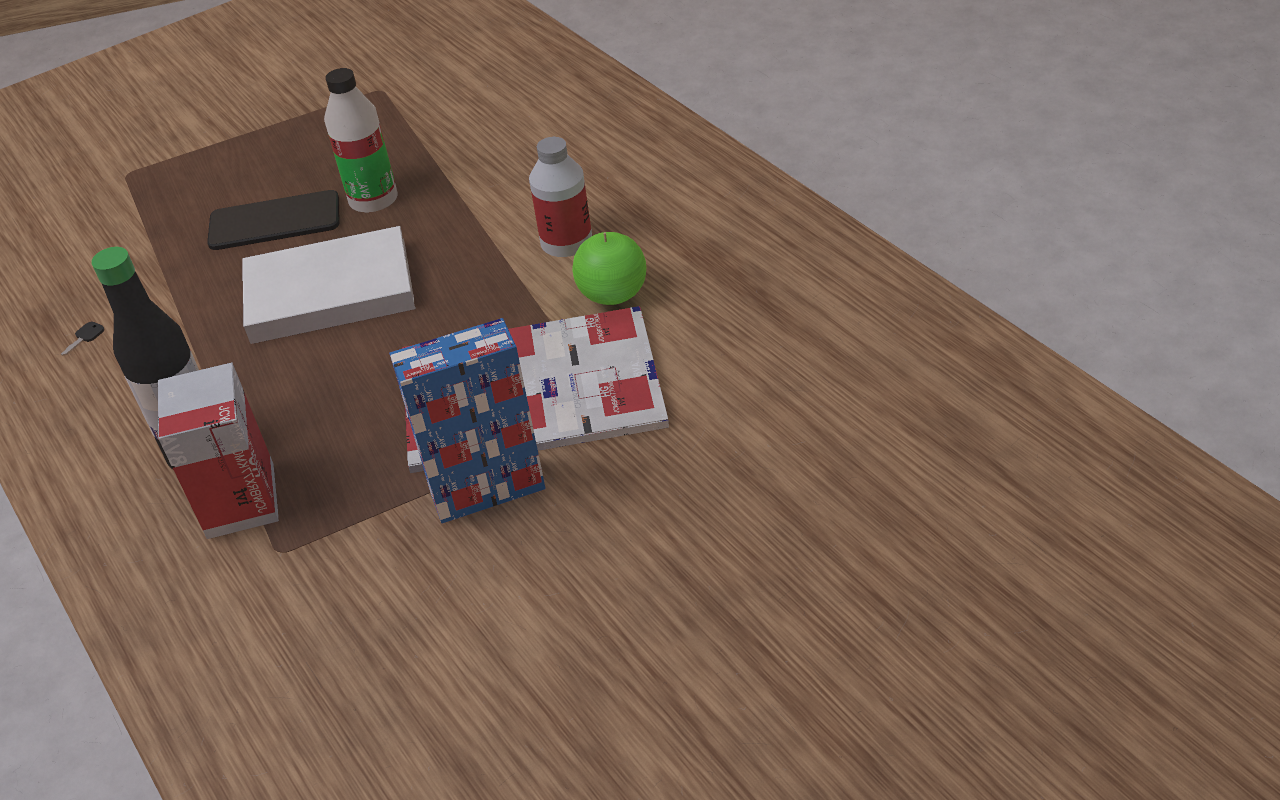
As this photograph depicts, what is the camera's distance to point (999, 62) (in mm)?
2937

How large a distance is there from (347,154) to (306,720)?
669 mm

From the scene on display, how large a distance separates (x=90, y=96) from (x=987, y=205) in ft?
5.227

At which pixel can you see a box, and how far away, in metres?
(470,418), 1.128 metres

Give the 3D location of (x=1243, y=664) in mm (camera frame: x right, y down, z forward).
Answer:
(453, 199, 1026)

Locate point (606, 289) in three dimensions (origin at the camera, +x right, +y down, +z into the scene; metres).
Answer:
(-0.033, -0.109, 1.347)

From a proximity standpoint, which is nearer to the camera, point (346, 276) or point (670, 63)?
point (346, 276)

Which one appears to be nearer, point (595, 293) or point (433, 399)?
point (433, 399)

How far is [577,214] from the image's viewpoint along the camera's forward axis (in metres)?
1.420

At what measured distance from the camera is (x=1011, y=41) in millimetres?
2993

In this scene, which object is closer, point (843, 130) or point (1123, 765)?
point (1123, 765)

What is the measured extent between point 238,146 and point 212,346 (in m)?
0.370

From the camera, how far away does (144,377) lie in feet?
3.885

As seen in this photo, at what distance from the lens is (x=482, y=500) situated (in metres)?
1.196

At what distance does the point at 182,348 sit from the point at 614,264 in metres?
0.411

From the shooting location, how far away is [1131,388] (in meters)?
2.214

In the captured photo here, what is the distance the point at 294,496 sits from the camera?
4.053ft

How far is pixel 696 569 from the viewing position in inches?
44.74
